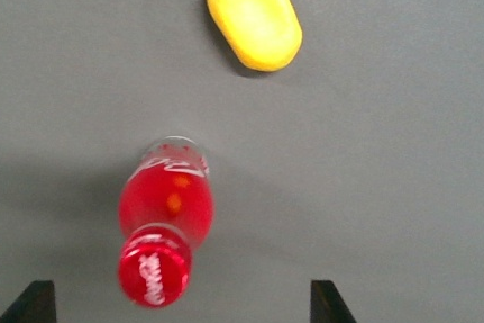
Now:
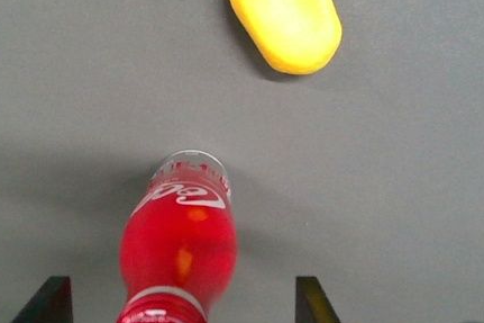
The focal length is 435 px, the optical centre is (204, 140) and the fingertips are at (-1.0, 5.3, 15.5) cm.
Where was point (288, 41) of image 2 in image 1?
[257, 42]
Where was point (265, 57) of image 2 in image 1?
[238, 57]
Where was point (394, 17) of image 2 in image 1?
[347, 24]
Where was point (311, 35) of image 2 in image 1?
[276, 38]
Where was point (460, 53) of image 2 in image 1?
[403, 55]
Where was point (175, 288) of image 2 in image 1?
[167, 224]
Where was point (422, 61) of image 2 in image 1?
[371, 61]
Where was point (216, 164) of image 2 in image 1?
[196, 148]
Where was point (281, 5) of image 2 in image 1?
[251, 12]
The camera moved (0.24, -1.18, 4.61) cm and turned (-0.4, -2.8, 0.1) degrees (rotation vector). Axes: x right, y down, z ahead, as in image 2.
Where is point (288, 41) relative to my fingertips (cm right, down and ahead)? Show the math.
Same point in image 1: (257, 42)
Lens distortion: small
With the camera's turn undone = (257, 42) rotated by (0.4, 2.8, -0.1) degrees = (279, 38)
Parallax in x = 279 - 288 = -9 px, too small to triangulate
Estimated depth ~ 24.8 cm
Right of the camera = (x - centre x) * depth / focal length = (288 - 204) * 24.8 / 435 = 4.8 cm
Down from the camera = (y - centre y) * depth / focal length = (41 - 140) * 24.8 / 435 = -5.6 cm
From the fingertips = (right, down, depth) - fingertips = (4.8, -5.6, 24.8) - (-1.0, 5.3, 15.5) = (5.8, -10.9, 9.3) cm
Between the fingers? no
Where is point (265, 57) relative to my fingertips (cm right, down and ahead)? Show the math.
Same point in image 1: (238, 57)
Lens distortion: small
With the camera's turn undone = (238, 57) rotated by (0.4, 2.8, -0.1) degrees = (259, 53)
Parallax in x = 259 - 265 = -6 px, too small to triangulate
Estimated depth ~ 26.1 cm
Right of the camera = (x - centre x) * depth / focal length = (265 - 204) * 26.1 / 435 = 3.7 cm
Down from the camera = (y - centre y) * depth / focal length = (57 - 140) * 26.1 / 435 = -5.0 cm
From the fingertips = (right, down, depth) - fingertips = (3.7, -5.0, 26.1) - (-1.0, 5.3, 15.5) = (4.7, -10.3, 10.6) cm
Between the fingers? no
